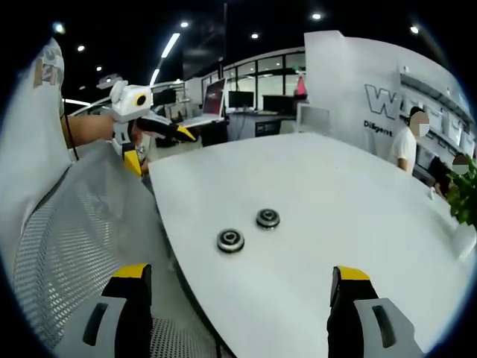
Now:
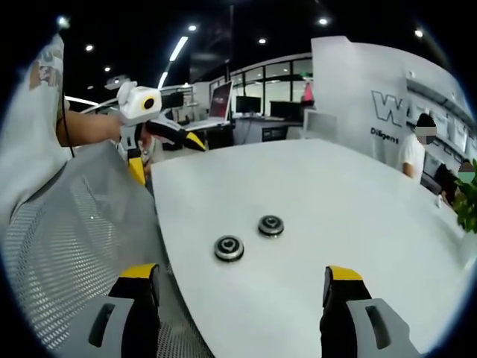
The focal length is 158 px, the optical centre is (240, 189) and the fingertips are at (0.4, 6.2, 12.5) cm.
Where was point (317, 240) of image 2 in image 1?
[313, 232]
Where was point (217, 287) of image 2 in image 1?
[221, 277]
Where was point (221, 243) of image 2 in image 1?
[223, 236]
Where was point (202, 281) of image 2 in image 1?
[207, 272]
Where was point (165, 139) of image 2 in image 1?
[156, 133]
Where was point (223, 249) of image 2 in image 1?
[225, 241]
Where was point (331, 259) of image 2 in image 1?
[329, 253]
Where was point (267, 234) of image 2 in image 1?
[265, 226]
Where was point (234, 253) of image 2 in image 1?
[236, 245]
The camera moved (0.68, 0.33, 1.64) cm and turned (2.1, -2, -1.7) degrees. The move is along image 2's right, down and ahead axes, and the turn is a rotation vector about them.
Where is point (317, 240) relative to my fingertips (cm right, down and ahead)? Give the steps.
In image 1: (313, 232)
Lens distortion: too large to triangulate
Depth ≈ 23.8 cm
Right of the camera ≈ 13.3 cm
Down from the camera ≈ 8.8 cm
From the fingertips = (right, down, depth) - fingertips = (13.3, 8.8, 23.8) - (0.4, 6.2, 12.5) = (12.9, 2.6, 11.3) cm
Between the fingers? no
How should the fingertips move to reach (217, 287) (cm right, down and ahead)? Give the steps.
In image 1: (221, 277)
Lens distortion: too large to triangulate
Depth ≈ 17.1 cm
Right of the camera ≈ -2.9 cm
Down from the camera ≈ 12.4 cm
From the fingertips = (right, down, depth) - fingertips = (-2.9, 12.4, 17.1) - (0.4, 6.2, 12.5) = (-3.3, 6.2, 4.6) cm
Between the fingers? no
